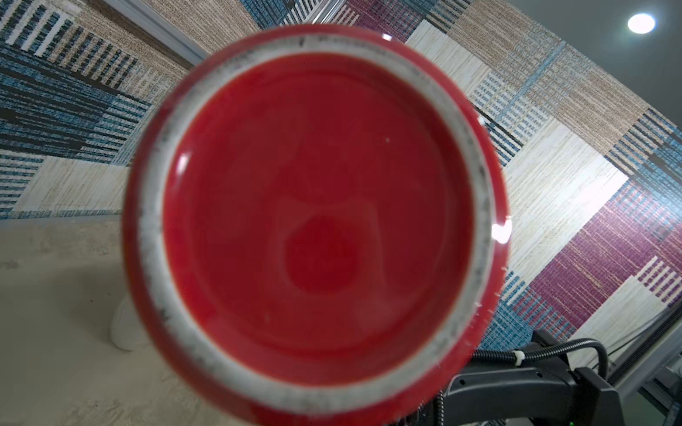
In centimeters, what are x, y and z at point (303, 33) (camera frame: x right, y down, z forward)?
(-0.8, -3.6, 6.0)

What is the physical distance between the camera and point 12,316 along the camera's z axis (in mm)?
368

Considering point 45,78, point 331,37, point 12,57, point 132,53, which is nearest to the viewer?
point 331,37

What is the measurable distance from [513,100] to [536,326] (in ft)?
1.581

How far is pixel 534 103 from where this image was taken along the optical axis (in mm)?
661

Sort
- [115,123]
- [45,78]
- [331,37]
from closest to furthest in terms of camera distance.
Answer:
[331,37]
[45,78]
[115,123]

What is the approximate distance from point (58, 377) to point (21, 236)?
232mm

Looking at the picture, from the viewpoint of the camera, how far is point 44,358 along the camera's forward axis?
36.5 centimetres

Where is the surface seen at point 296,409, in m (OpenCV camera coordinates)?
(-0.008, 0.034, 0.057)

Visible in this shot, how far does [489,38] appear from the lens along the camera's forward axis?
670 millimetres

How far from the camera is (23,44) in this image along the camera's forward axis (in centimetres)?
33.9

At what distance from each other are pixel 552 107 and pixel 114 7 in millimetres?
825

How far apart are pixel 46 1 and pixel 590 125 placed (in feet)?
3.154

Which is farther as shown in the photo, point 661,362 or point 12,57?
point 661,362

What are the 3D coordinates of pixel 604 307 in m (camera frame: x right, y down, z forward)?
(0.572, 0.190, 0.675)

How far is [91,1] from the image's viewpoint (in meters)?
0.360

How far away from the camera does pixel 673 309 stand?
65.1 centimetres

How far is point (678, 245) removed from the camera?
64.6 cm

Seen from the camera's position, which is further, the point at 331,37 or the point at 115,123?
the point at 115,123

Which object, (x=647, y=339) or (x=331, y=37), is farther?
(x=647, y=339)

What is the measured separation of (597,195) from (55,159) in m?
1.056

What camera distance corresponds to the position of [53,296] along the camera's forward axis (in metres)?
0.422

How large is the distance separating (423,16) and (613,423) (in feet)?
2.474
